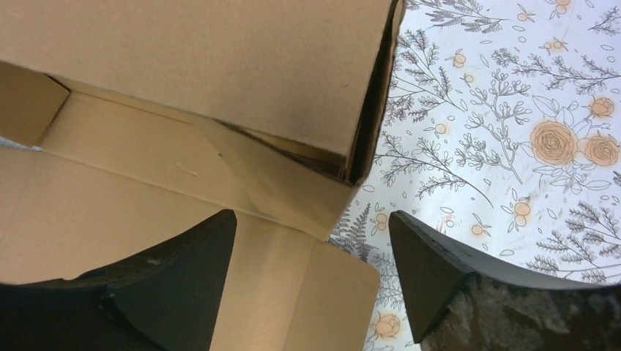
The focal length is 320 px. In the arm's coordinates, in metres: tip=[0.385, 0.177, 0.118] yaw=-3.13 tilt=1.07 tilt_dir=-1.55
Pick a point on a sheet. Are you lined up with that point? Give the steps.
Sheet: at (496, 164)
Spot straight below the gripper: (316, 227)
Gap right in the image ≈ 0.154 m
Gap up in the image ≈ 0.052 m
Image right, in the arm's axes = (cos(yaw), sin(yaw)) = (cos(-3.13), sin(-3.13)) = (-1.000, -0.012)
Image up, in the arm's axes = (-sin(yaw), cos(yaw)) = (0.012, -1.000)
Move = gap right × image right + gap up × image up = 0.154 × (-1.000, -0.012) + 0.052 × (0.012, -1.000) = (-0.153, -0.054) m
New position = tip + move = (0.385, 0.177) + (-0.153, -0.054) = (0.232, 0.123) m
Distance to move = √((-0.153)² + (-0.054)²) = 0.162 m
Lined up (within 0.02 m)? 0.162 ≥ 0.02, so no
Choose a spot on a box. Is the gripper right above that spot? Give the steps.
Box: at (177, 133)
Spot straight below the gripper: (316, 227)
Gap right in the image ≈ -0.120 m
Gap up in the image ≈ 0.082 m
Image right, in the arm's axes = (cos(yaw), sin(yaw)) = (cos(-3.13), sin(-3.13)) = (-1.000, -0.012)
Image up, in the arm's axes = (-sin(yaw), cos(yaw)) = (0.012, -1.000)
Move = gap right × image right + gap up × image up = -0.120 × (-1.000, -0.012) + 0.082 × (0.012, -1.000) = (0.121, -0.081) m
New position = tip + move = (0.385, 0.177) + (0.121, -0.081) = (0.506, 0.096) m
Distance to move = √(0.121² + (-0.081)²) = 0.146 m
Lined up (within 0.02 m)? 0.146 ≥ 0.02, so no
